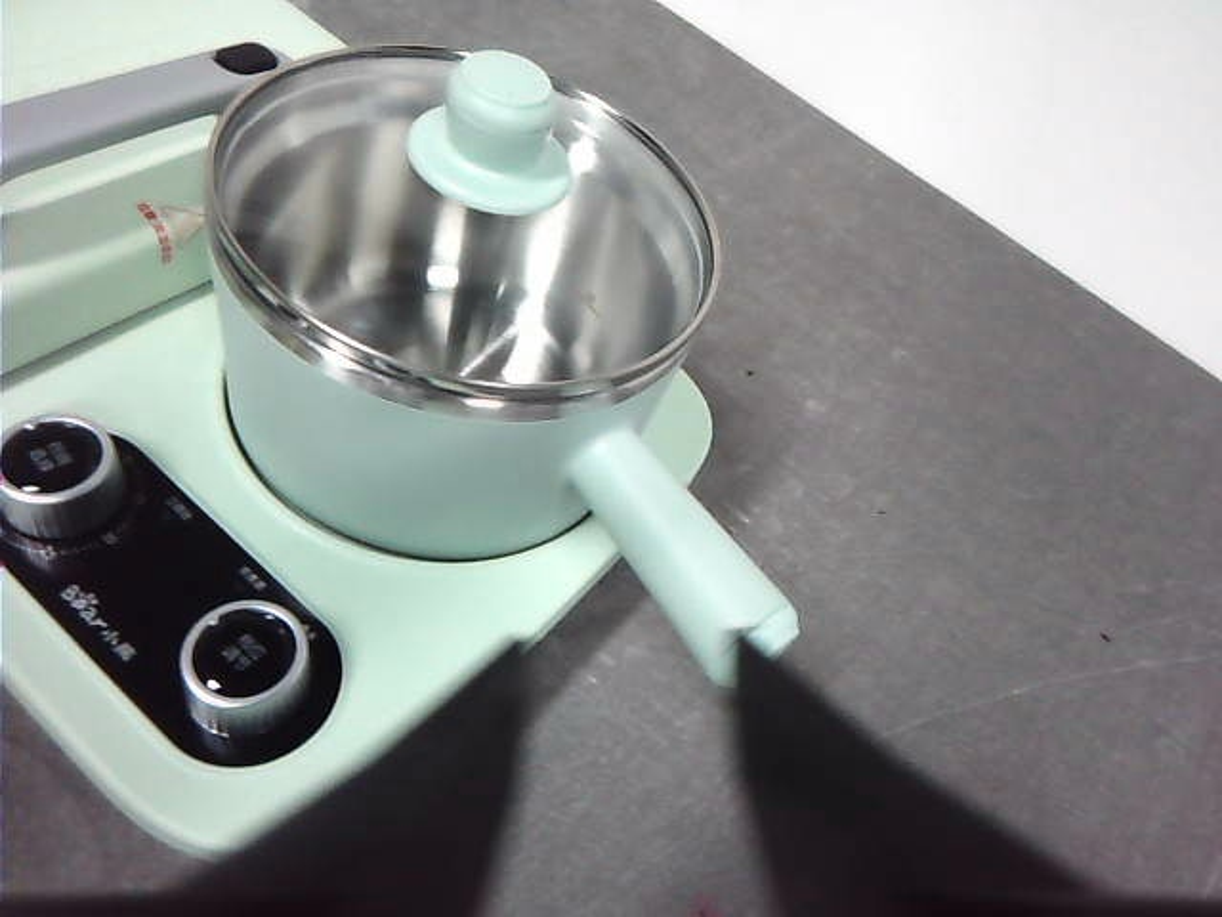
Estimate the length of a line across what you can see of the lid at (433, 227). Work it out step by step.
Real size ≈ 15.2 cm
Edges: (211, 155), (701, 315)
Apparent size = √((701 − 211)² + (315 − 155)²) = 515 px
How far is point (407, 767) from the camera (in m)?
0.085
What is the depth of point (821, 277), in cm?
55.3
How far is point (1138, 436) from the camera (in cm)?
54.9
